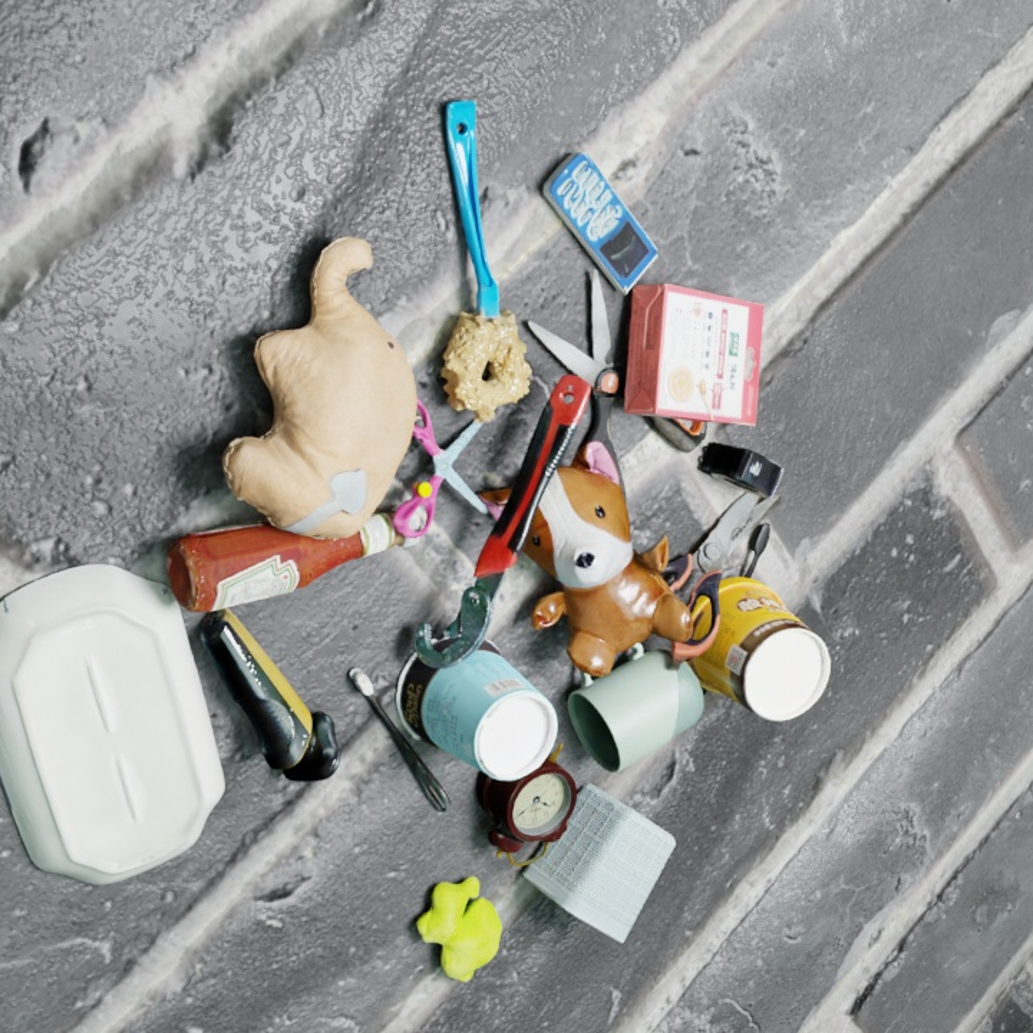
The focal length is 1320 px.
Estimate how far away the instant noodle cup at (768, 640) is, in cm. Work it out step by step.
Edge pixels: (695, 599), (808, 711)
Actual size across the line of sight ≈ 15.3 cm
Size in the image = sqrt((808 - 695)^2 + (711 - 599)^2) = 159 px
Distance = focal length * actual size / size in the image = 1320 * 15.3 / 159 = 127.0 cm
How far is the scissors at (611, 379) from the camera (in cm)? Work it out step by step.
Edge pixels: (586, 275), (710, 431)
Actual size across the line of sight ≈ 17.8 cm
Size in the image = sqrt((710 - 586)^2 + (431 - 275)^2) = 199 px
Distance = focal length * actual size / size in the image = 1320 * 17.8 / 199 = 118.1 cm
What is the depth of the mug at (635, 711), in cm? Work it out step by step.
Edge pixels: (578, 740), (695, 675)
Actual size across the line of sight ≈ 12.6 cm
Size in the image = sqrt((695 - 578)^2 + (740 - 675)^2) = 134 px
Distance = focal length * actual size / size in the image = 1320 * 12.6 / 134 = 124.1 cm
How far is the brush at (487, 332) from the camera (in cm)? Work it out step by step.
Edge pixels: (473, 100), (473, 414)
Actual size across the line of sight ≈ 25.4 cm
Size in the image = 414 - 100 = 314 px
Distance = focal length * actual size / size in the image = 1320 * 25.4 / 314 = 106.8 cm
